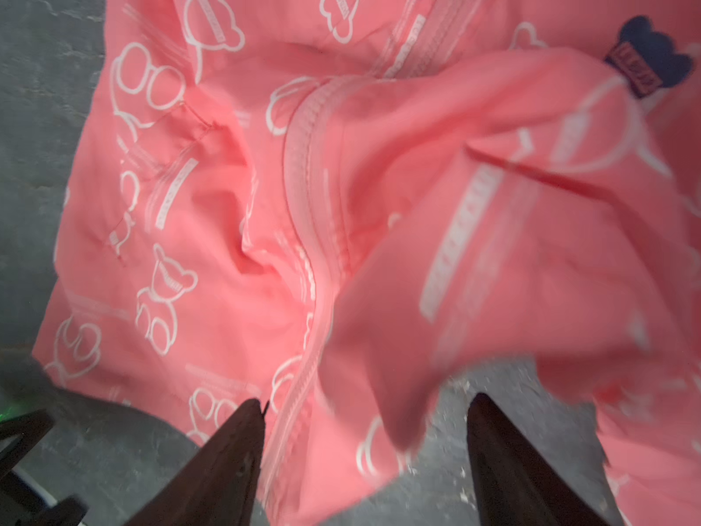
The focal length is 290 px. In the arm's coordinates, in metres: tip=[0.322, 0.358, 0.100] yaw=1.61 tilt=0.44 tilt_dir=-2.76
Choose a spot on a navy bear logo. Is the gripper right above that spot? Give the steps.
Navy bear logo: at (644, 55)
Where the gripper would land: (383, 345)
Gap right in the picture ~ 0.111 m
Gap up in the picture ~ 0.130 m
Picture right, in the arm's axes = (cos(yaw), sin(yaw)) = (cos(1.61), sin(1.61)) = (-0.039, 0.999)
Picture up, in the arm's axes = (-sin(yaw), cos(yaw)) = (-0.999, -0.039)
Move = gap right * picture right + gap up * picture up = 0.111 * (-0.039, 0.999) + 0.130 * (-0.999, -0.039) = (-0.134, 0.106) m
New position = tip + move = (0.322, 0.358) + (-0.134, 0.106) = (0.188, 0.464) m
Distance to move = sqrt((-0.134)**2 + 0.106**2) = 0.171 m
Lined up (within 0.02 m)? 0.171 >= 0.02, so no
